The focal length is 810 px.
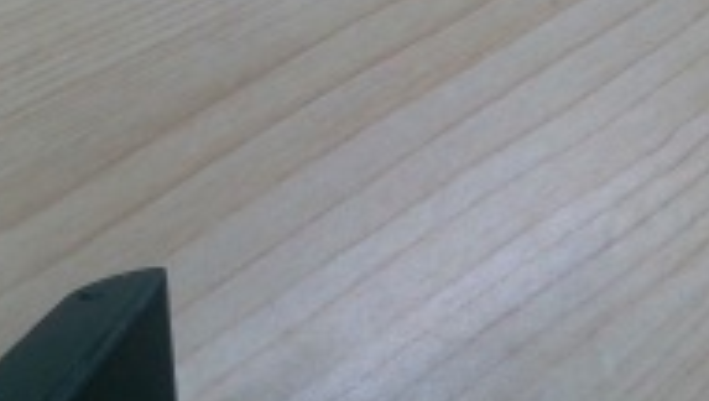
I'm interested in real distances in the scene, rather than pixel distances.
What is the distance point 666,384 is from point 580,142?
4.8cm

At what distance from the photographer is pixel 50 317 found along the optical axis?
84mm

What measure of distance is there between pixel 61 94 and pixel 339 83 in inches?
2.06

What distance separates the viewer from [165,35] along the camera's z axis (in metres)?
0.16

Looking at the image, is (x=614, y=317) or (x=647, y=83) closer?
(x=614, y=317)

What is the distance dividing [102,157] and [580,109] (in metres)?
0.09

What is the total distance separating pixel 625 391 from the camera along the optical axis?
13.2cm

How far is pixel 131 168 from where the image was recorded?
147 millimetres

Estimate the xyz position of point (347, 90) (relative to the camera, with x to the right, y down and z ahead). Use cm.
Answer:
(-0.1, -2.1, 15.7)

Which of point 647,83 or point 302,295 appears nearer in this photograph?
point 302,295

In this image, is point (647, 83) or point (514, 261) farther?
point (647, 83)

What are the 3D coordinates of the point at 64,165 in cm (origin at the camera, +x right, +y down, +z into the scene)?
(-5.2, -0.6, 14.7)

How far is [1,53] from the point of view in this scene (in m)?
0.16

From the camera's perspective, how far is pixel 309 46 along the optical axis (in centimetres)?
16.2

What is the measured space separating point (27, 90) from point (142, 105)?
2.2cm

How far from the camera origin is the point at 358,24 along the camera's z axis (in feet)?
0.54

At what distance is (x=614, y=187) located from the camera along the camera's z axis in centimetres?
15.0

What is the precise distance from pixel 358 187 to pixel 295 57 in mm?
31

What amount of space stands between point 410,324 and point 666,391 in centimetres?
4.5

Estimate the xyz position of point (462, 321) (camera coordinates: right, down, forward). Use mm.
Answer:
(18, 21, 136)

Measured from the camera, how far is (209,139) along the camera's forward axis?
150mm
